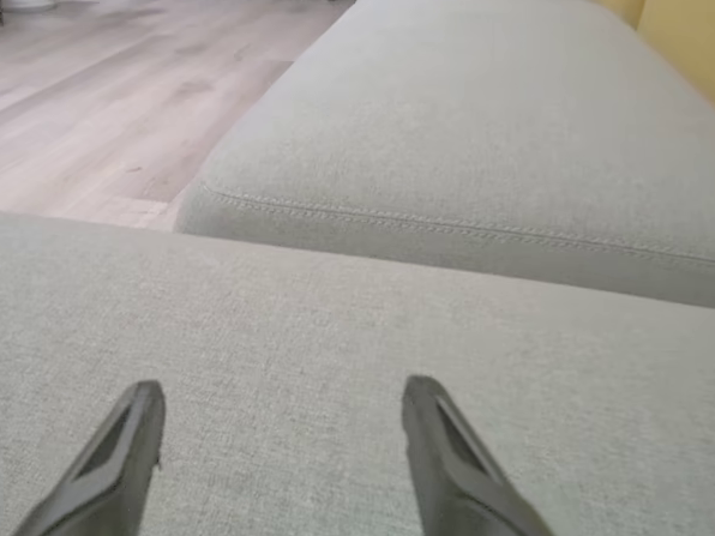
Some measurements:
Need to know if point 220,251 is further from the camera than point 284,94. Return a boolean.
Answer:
False
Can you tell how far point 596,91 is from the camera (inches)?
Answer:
28.0 inches.
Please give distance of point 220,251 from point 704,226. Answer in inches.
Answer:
14.6 inches.
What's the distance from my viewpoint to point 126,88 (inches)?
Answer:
75.3 inches.
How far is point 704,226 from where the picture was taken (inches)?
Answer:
19.3 inches.
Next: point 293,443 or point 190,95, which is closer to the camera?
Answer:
Point 293,443.
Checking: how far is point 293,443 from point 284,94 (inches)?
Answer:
21.5 inches.
